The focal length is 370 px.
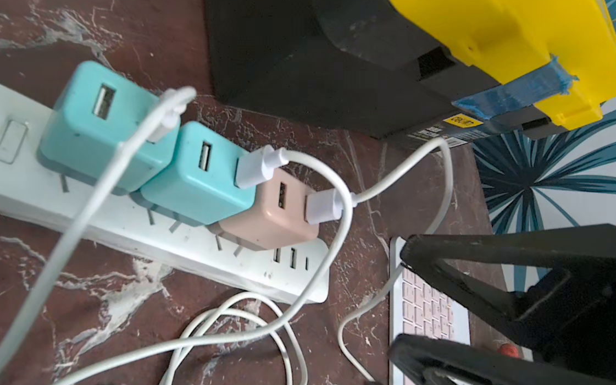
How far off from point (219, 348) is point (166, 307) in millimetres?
41

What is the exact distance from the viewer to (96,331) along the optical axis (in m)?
0.159

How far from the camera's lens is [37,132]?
0.437 feet

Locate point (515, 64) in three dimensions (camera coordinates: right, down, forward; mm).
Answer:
(112, -67, 232)

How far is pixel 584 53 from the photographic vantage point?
0.884 feet

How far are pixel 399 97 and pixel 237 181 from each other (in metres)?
0.172

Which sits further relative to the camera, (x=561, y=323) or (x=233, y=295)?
(x=233, y=295)

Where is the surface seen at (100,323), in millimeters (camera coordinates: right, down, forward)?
(-99, 59, 161)

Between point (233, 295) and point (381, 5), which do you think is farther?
point (233, 295)

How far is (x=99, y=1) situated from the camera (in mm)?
195

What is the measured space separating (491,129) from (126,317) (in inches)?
15.05

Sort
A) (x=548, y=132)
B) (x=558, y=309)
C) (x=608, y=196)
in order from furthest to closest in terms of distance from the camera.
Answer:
(x=608, y=196) > (x=548, y=132) > (x=558, y=309)

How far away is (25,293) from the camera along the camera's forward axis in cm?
13.9

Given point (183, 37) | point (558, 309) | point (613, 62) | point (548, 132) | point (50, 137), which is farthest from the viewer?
point (548, 132)

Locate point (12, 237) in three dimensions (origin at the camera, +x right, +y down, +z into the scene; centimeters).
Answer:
(-12.9, 1.9, 13.9)

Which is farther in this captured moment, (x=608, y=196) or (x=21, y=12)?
(x=608, y=196)

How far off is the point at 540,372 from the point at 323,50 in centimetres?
15.1

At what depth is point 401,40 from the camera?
0.179m

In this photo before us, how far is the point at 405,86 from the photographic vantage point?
264 mm

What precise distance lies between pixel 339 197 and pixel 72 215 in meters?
0.116

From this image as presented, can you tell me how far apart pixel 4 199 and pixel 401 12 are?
0.172 m

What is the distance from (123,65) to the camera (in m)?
0.198

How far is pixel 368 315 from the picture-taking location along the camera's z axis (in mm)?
329
